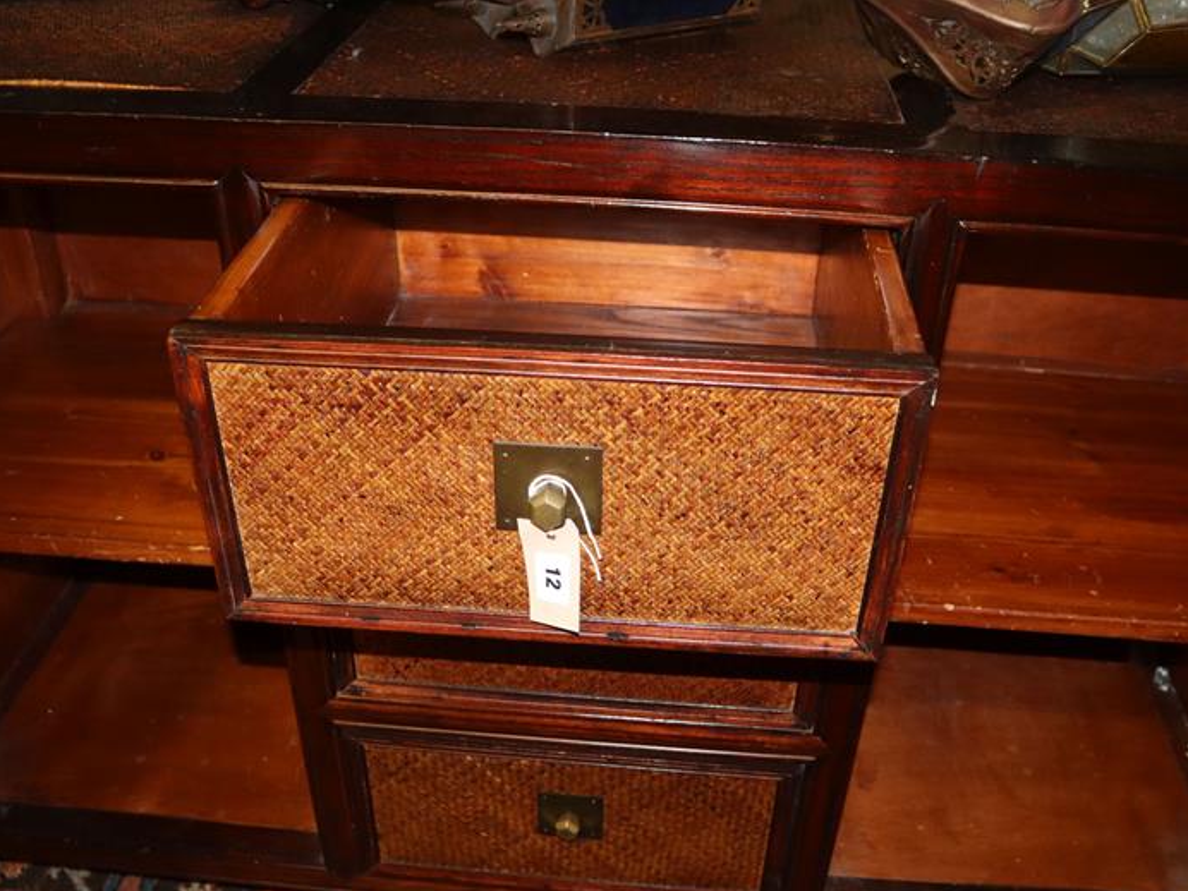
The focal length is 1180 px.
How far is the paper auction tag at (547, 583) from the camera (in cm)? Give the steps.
Edge pixels: (567, 520), (563, 631)
True size ≈ 7.1 cm
Apparent size = √((567 − 563)² + (631 − 520)²) = 111 px
Distance = focal length × true size ÷ apparent size = 1180 × 7.1 ÷ 111 = 75.5 cm
